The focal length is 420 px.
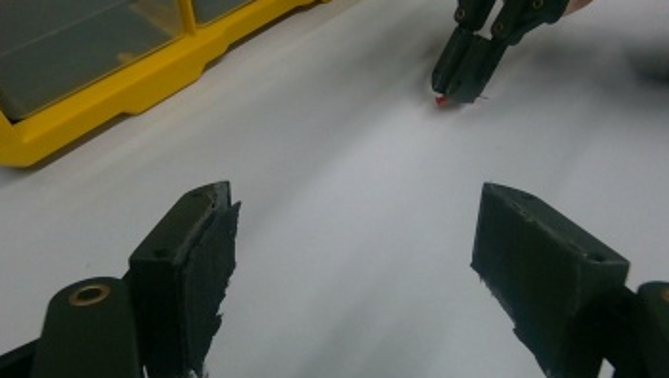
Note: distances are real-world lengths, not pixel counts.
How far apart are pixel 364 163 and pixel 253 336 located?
0.385ft

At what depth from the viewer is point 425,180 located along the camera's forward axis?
9.58 inches

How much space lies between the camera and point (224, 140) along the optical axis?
0.252 metres

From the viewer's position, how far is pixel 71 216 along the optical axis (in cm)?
21.2

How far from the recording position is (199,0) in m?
0.266

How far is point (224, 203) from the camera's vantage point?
3.69 inches

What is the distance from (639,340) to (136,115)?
27.0cm

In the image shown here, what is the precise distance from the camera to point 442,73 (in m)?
0.263

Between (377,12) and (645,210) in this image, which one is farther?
(377,12)

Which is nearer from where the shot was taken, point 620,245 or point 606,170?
point 620,245

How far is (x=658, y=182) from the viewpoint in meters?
0.255

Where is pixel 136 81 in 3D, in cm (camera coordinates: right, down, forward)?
(-12.0, -6.5, 24.5)

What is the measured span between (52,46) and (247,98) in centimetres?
11.2

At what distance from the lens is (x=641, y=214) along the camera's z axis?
239 millimetres

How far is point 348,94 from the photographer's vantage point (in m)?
0.285

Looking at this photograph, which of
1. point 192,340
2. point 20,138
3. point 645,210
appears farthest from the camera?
point 645,210

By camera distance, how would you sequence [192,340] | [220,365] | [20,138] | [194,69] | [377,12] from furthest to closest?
[377,12] > [194,69] > [20,138] > [220,365] > [192,340]

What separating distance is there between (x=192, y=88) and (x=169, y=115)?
0.028 m

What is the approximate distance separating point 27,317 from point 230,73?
0.622 ft

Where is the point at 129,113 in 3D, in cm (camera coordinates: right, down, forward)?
(-13.2, -4.8, 25.9)

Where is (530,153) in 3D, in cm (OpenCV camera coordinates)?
(12.2, -2.2, 26.3)

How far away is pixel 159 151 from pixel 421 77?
187 millimetres
